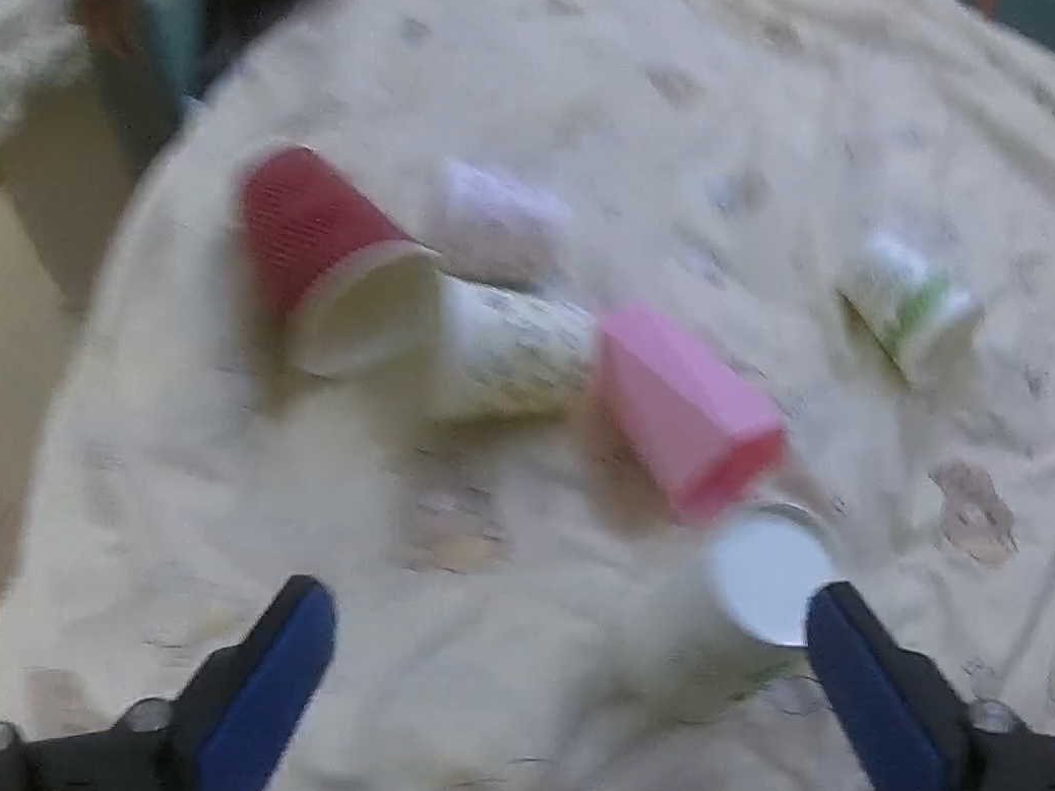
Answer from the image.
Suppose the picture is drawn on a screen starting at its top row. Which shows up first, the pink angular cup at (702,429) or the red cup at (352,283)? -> the red cup
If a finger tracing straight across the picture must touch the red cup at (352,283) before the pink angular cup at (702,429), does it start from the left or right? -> left
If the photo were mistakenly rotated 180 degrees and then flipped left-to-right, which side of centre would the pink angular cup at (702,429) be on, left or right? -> right
